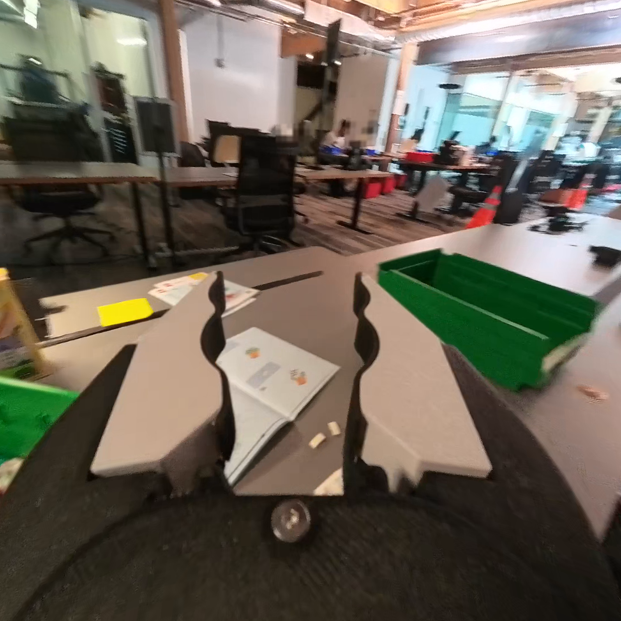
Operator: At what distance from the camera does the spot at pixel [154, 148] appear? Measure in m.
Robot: 1.871m.
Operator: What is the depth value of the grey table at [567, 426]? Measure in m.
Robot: 0.422m.
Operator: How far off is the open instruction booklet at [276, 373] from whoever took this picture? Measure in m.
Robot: 0.443m.
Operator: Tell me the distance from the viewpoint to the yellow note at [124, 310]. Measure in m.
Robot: 0.555m.
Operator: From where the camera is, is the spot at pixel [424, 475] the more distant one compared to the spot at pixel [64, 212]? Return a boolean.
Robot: False
